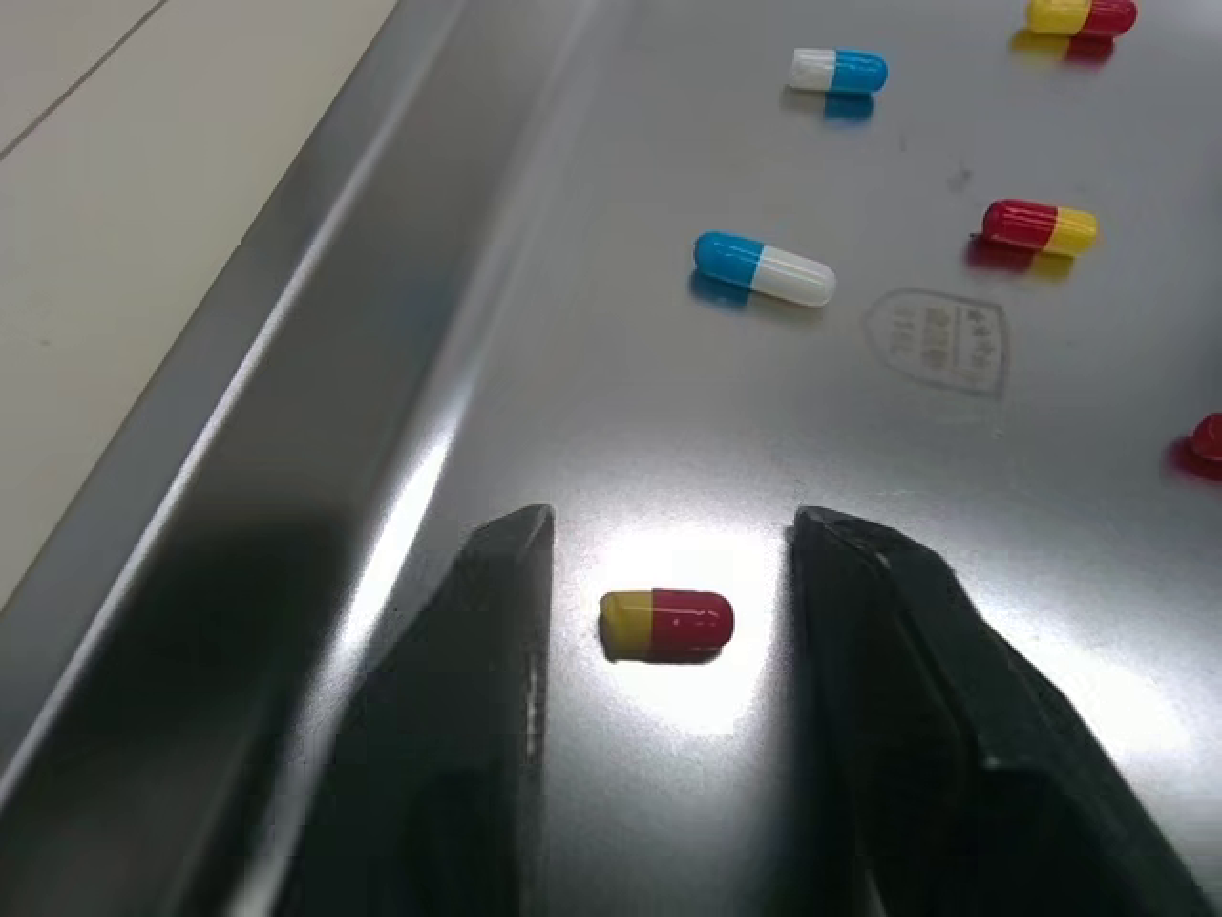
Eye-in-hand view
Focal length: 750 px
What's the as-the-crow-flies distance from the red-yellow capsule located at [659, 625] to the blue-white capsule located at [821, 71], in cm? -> About 11.5 centimeters apart.
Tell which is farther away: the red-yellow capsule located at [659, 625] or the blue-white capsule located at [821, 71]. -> The blue-white capsule.
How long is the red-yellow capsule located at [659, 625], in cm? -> I'd say 1.6 centimeters.
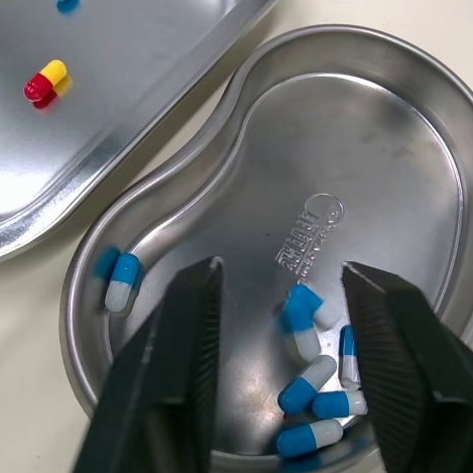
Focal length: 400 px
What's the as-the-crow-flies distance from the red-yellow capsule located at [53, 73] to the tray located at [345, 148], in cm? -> About 12.8 centimeters apart.
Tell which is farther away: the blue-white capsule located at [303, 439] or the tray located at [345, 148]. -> The tray.
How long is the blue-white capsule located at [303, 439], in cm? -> I'd say 2.0 centimeters.
